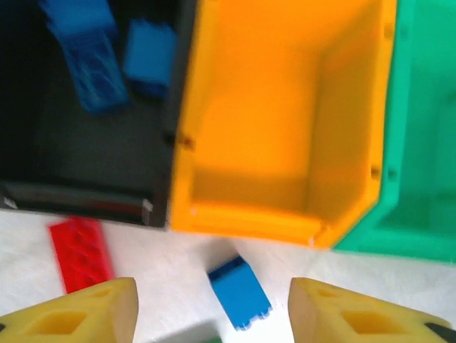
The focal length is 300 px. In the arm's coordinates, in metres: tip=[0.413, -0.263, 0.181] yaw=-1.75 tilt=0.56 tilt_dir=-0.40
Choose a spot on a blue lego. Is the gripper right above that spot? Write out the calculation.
Blue lego: pixel (238, 293)
Going straight down, the gripper lands at: (186, 240)
Error right in the picture ≈ 0.037 m
Error up in the picture ≈ -0.036 m
Picture right, in the arm's axes = (cos(yaw), sin(yaw)) = (cos(-1.75), sin(-1.75)) = (-0.178, -0.984)
Picture up, in the arm's axes = (-sin(yaw), cos(yaw)) = (0.984, -0.178)
Move = error right × picture right + error up × picture up = 0.037 × (-0.178, -0.984) + (-0.036) × (0.984, -0.178) = (-0.042, -0.030) m
New position = tip + move = (0.413, -0.263) + (-0.042, -0.030) = (0.371, -0.293) m
Distance to move = √((-0.042)² + (-0.030)²) = 0.052 m
Lined up (within 0.02 m)? 0.052 ≥ 0.02, so no
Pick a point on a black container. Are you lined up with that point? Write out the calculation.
Black container: pixel (73, 200)
Going straight down, the gripper lands at: (186, 240)
Error right in the picture ≈ -0.076 m
Error up in the picture ≈ 0.032 m
Picture right, in the arm's axes = (cos(yaw), sin(yaw)) = (cos(-1.75), sin(-1.75)) = (-0.178, -0.984)
Picture up, in the arm's axes = (-sin(yaw), cos(yaw)) = (0.984, -0.178)
Move = error right × picture right + error up × picture up = -0.076 × (-0.178, -0.984) + 0.032 × (0.984, -0.178) = (0.045, 0.069) m
New position = tip + move = (0.413, -0.263) + (0.045, 0.069) = (0.458, -0.194) m
Distance to move = √(0.045² + 0.069²) = 0.082 m
Lined up (within 0.02 m)? 0.082 ≥ 0.02, so no
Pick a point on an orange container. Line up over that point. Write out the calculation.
Orange container: pixel (275, 218)
Going straight down, the gripper lands at: (186, 240)
Error right in the picture ≈ 0.058 m
Error up in the picture ≈ 0.020 m
Picture right, in the arm's axes = (cos(yaw), sin(yaw)) = (cos(-1.75), sin(-1.75)) = (-0.178, -0.984)
Picture up, in the arm's axes = (-sin(yaw), cos(yaw)) = (0.984, -0.178)
Move = error right × picture right + error up × picture up = 0.058 × (-0.178, -0.984) + 0.020 × (0.984, -0.178) = (0.009, -0.061) m
New position = tip + move = (0.413, -0.263) + (0.009, -0.061) = (0.422, -0.324) m
Distance to move = √(0.009² + (-0.061)²) = 0.062 m
Lined up to begin with (within 0.02 m)? 0.062 ≥ 0.02, so no
